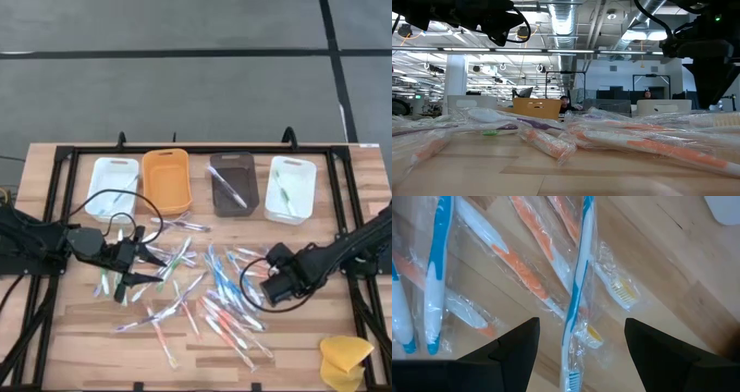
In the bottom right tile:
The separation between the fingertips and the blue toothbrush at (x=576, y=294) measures 4 centimetres.
